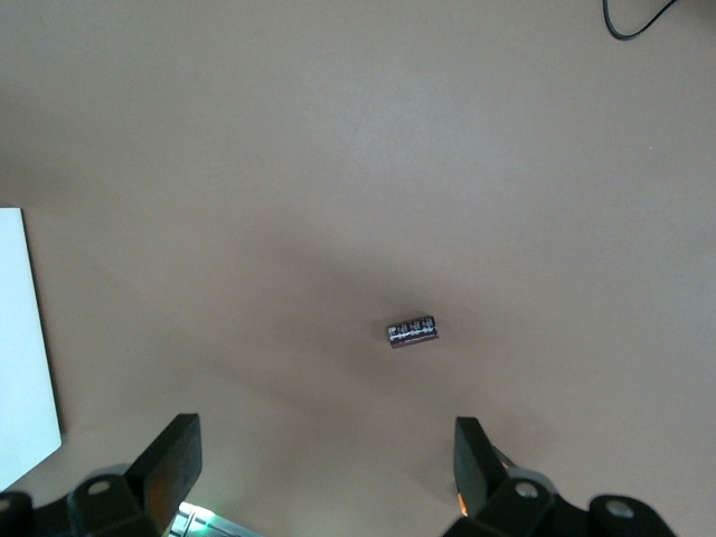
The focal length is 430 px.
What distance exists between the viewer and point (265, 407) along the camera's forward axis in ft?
2.008

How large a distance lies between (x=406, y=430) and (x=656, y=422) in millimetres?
335

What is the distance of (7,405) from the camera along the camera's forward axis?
1.784 ft

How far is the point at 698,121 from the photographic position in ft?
1.661

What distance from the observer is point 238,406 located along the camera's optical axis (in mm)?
615

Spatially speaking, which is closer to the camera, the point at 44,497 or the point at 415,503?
the point at 415,503

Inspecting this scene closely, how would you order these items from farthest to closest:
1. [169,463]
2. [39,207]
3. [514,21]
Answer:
[39,207], [514,21], [169,463]

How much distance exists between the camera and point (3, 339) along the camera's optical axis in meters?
0.544

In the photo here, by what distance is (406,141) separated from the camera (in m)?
0.533

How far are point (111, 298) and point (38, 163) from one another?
7.87 inches

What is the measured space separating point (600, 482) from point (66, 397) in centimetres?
77.6

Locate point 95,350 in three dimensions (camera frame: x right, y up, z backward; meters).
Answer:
(-0.380, -0.115, -0.615)

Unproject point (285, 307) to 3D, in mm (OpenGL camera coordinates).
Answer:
(-101, -49, -582)

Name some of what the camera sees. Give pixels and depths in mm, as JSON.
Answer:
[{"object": "dark stubby cylinder", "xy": [413, 331], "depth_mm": 552}]

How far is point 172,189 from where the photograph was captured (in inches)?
22.19

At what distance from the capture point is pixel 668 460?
0.585 meters

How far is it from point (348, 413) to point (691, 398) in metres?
0.458

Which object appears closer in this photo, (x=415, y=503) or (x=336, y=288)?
(x=336, y=288)
